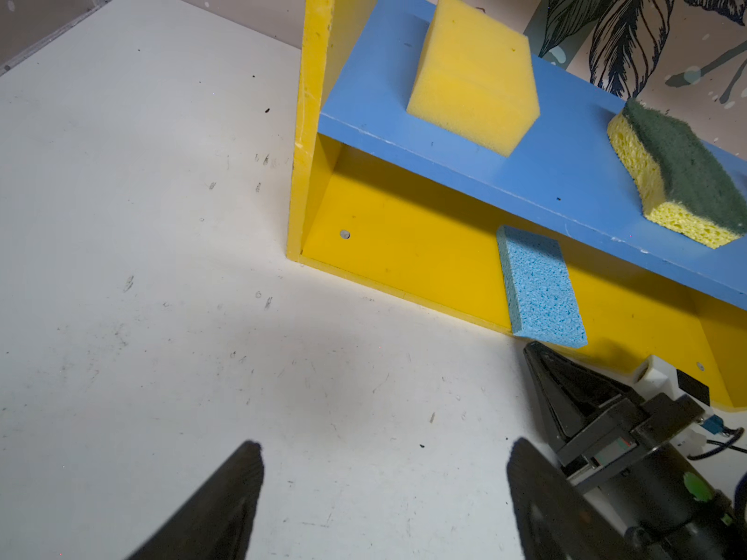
Prompt: Left/right offset of the yellow sponge at <474, 96> with respect to the end effector? Use centimetres. Format: JSON Use signs: + is right.
Response: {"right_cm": 5.1}

Prompt: Check the distance from my fingertips to the blue board at <564, 183>. Use centimetres. Format: JSON
Response: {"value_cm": 19.3}

Prompt: How far does the light blue sponge at <545, 316> sit to either side of the jaws? Use centimetres. Format: JSON Count right as positive.
Response: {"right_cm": 15.8}

